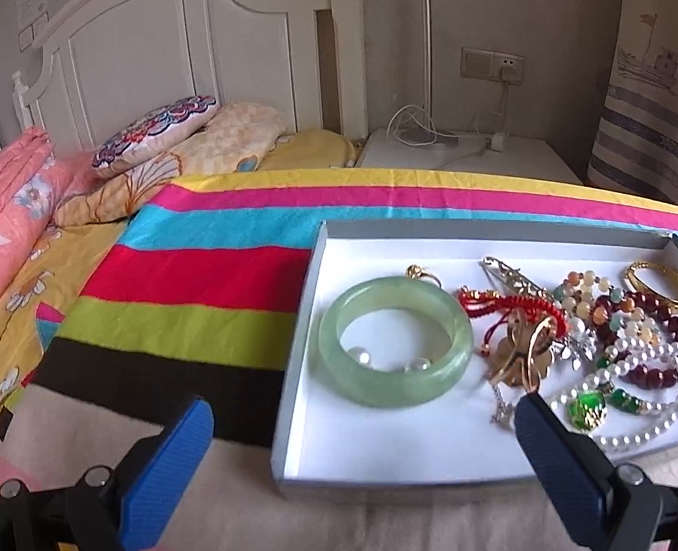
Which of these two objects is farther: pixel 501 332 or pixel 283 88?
pixel 283 88

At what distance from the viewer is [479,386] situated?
16.4 cm

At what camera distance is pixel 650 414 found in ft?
0.424

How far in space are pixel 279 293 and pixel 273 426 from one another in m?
0.096

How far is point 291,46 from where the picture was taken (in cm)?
85.6

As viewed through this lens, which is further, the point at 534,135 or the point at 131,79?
the point at 131,79

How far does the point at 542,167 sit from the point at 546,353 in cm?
73.9

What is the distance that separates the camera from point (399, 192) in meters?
0.335

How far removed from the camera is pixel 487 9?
0.717 meters

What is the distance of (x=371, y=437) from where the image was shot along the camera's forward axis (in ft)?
0.494

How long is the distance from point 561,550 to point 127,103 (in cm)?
143.6

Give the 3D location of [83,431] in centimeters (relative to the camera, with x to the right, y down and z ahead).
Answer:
(-14.9, 8.6, 15.9)

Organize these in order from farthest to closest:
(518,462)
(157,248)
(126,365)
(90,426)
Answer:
(157,248)
(126,365)
(90,426)
(518,462)

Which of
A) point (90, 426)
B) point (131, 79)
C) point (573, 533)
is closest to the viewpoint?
point (573, 533)

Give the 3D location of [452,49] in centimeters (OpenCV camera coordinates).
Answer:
(28.9, -60.9, 81.3)

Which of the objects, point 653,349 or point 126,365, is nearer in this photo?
point 653,349

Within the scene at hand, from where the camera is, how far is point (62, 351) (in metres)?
0.209

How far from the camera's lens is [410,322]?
201mm

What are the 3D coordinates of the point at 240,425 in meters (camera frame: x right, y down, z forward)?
(-0.049, 0.072, 0.163)

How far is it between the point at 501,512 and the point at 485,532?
0.011m

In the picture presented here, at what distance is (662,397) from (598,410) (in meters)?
0.053

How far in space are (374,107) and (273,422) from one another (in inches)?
38.21

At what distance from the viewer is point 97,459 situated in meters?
0.146
